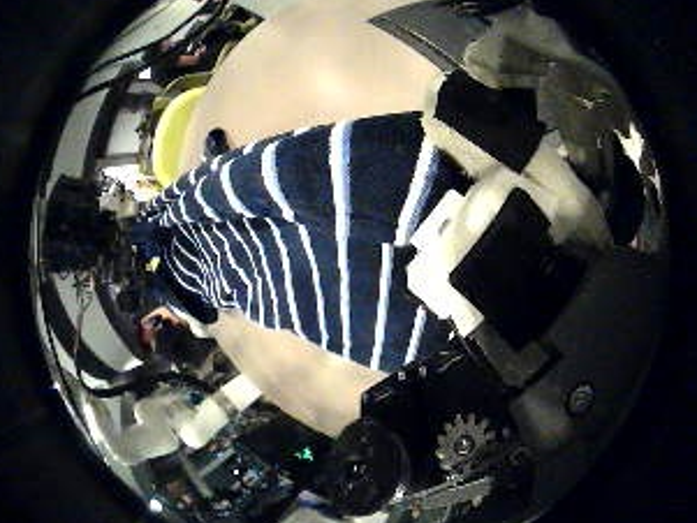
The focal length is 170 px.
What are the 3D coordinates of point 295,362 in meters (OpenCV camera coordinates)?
(-0.080, 0.152, 0.236)

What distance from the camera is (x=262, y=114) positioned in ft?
0.534

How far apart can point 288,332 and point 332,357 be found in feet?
0.229

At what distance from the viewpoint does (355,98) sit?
11.8 centimetres

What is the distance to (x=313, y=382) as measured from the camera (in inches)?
9.07

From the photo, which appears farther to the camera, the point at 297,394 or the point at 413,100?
the point at 297,394

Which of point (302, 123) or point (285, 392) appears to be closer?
point (302, 123)

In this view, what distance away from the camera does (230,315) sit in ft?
0.980

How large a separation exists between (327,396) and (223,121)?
482 millimetres

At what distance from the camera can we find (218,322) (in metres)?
0.344

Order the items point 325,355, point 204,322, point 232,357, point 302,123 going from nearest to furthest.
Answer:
point 302,123 → point 325,355 → point 204,322 → point 232,357

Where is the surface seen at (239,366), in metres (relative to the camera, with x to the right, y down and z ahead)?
(-0.277, 0.272, 0.360)

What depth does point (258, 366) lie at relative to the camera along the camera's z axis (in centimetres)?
30.3

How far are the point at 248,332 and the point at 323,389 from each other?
0.164 metres

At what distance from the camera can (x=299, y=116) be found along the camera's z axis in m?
0.144

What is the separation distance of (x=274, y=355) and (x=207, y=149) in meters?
0.379

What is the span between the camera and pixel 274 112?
0.155 meters

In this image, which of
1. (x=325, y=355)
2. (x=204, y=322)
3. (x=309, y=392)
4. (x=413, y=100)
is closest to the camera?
(x=413, y=100)

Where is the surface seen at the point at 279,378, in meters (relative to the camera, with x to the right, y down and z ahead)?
(-0.128, 0.218, 0.275)

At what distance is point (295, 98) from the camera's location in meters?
0.140

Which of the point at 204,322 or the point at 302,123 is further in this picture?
the point at 204,322

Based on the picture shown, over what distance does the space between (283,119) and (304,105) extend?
0.100 feet

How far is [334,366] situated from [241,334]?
213mm
